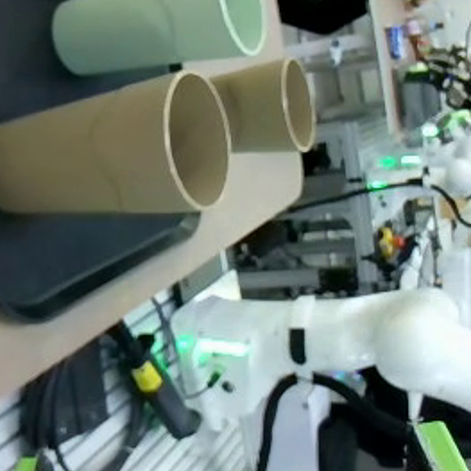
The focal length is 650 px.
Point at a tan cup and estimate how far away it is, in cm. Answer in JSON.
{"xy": [135, 149], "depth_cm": 36.0}
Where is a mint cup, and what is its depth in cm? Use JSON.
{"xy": [197, 9], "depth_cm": 44.4}
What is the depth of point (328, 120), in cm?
242.0
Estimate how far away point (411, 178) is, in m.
2.212
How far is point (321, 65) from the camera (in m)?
2.371
